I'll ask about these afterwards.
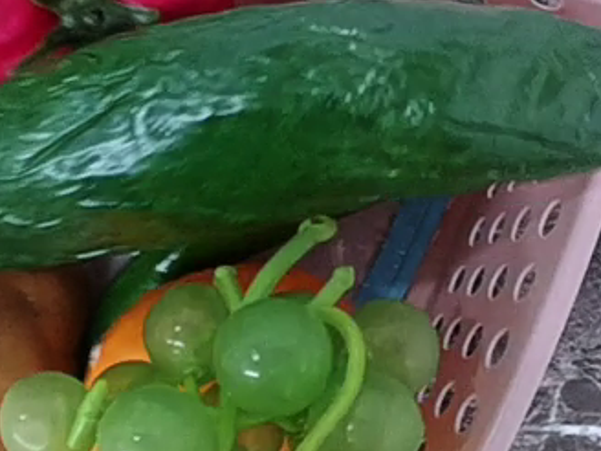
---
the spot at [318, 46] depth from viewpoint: 3.6in.
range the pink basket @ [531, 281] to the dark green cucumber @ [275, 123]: 2.7in.
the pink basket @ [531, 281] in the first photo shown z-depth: 5.0in.
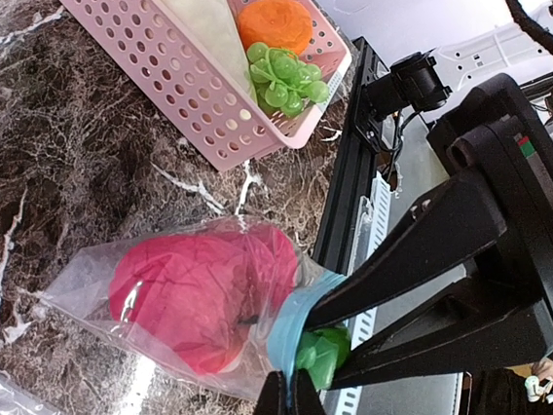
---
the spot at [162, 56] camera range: 8.2in.
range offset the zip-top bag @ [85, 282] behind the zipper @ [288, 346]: 3.3in.
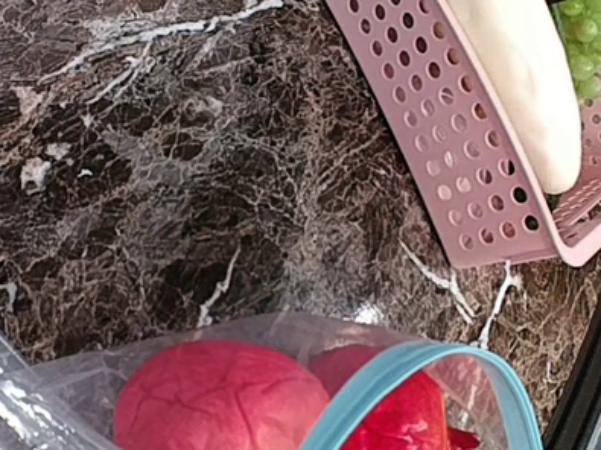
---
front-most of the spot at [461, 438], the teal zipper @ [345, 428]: The teal zipper @ [345, 428].
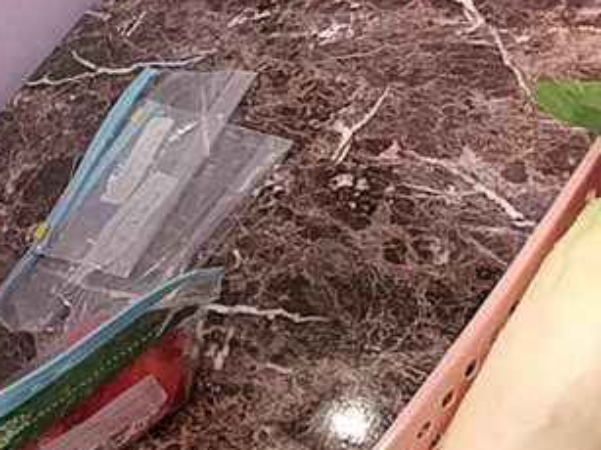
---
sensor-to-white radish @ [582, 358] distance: 8.0in.
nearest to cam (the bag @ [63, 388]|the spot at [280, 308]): The bag @ [63, 388].
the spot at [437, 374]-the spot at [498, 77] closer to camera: The spot at [437, 374].
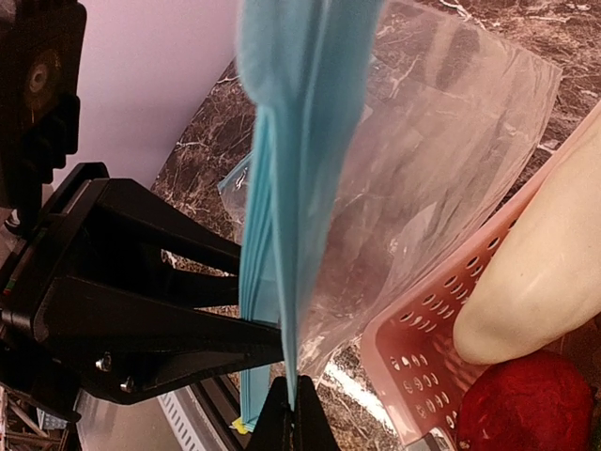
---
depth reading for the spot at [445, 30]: 11.7in.
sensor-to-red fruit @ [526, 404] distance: 3.8in.
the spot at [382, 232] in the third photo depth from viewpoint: 11.2in.
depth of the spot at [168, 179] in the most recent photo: 23.9in.
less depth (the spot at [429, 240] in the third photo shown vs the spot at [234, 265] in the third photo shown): The spot at [234, 265] in the third photo shown.
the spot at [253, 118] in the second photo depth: 8.6in.
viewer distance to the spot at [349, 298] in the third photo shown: 10.3in.
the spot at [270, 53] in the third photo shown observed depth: 10.8in.
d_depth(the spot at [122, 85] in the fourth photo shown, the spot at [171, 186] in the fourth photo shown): 5.7in.
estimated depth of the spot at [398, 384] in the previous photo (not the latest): 13.1in.
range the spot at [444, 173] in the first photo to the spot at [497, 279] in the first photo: 2.4in.
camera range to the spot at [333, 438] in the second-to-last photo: 13.0in.
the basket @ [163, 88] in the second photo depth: 9.0in.
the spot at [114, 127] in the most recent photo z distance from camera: 23.5in.
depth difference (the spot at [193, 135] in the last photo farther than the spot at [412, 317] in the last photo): 17.4in.
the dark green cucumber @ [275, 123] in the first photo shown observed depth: 3.6in.
